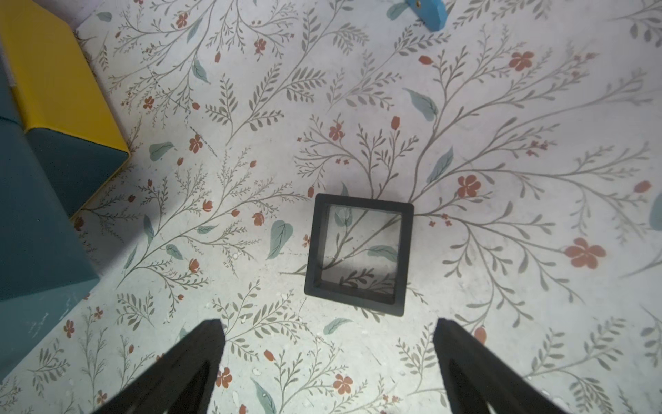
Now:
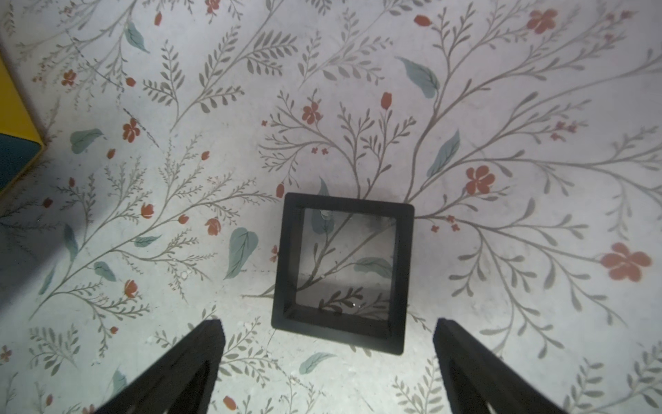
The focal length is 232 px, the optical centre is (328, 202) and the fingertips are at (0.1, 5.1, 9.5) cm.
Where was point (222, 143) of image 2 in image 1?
[266, 154]
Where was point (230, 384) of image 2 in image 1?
[269, 340]
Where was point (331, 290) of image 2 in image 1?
[349, 270]
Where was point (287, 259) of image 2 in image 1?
[316, 245]
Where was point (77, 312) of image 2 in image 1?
[152, 282]
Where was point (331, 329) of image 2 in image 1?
[349, 296]
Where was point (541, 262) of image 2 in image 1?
[516, 251]
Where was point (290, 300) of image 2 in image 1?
[317, 276]
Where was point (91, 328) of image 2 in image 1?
[163, 295]
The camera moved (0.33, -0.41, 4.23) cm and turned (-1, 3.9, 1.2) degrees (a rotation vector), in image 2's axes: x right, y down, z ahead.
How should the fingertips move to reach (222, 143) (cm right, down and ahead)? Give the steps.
Match in image 1: (266, 154)
Lens distortion: small
Corrected for the turn = (266, 154) rotated by (1, -3.9, -1.2) degrees = (247, 150)
Disparity in x = 247 - 222 = 25 px
Pixels from centre = 247 - 328 = -81 px
Depth = (focal length × move right - pixels from centre × move ahead) / disparity = (232 × 0.33 - (-81) × 4.23) / 25 = (76.56 - (-342.63)) / 25 = 419.19 / 25 = 16.8 cm
Right of the camera ≈ -7.7 cm
Down from the camera ≈ -4.0 cm
Offset = (right, down, depth) - fingertips = (-7.7, -4.0, 16.8) - (0.1, 5.1, 9.5) = (-7.8, -9.1, 7.3) cm
Would the fingertips close on that exact spot? no
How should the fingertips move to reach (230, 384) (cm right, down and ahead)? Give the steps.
Match in image 1: (269, 340)
Lens distortion: small
Corrected for the turn = (269, 340) rotated by (1, -3.9, -1.2) degrees = (255, 339)
Disparity in y = 339 - 384 = -45 px
Pixels from centre = 339 - 202 = 137 px
Depth = (focal length × move down - pixels from centre × move ahead) / disparity = (232 × (-0.41) - 137 × 4.23) / (-45) = (-95.12 - 579.51) / (-45) = -674.63 / (-45) = 15.0 cm
Right of the camera ≈ -6.4 cm
Down from the camera ≈ 11.0 cm
Offset = (right, down, depth) - fingertips = (-6.4, 11.0, 15.0) - (0.1, 5.1, 9.5) = (-6.5, 5.9, 5.5) cm
Would the fingertips close on that exact spot? no
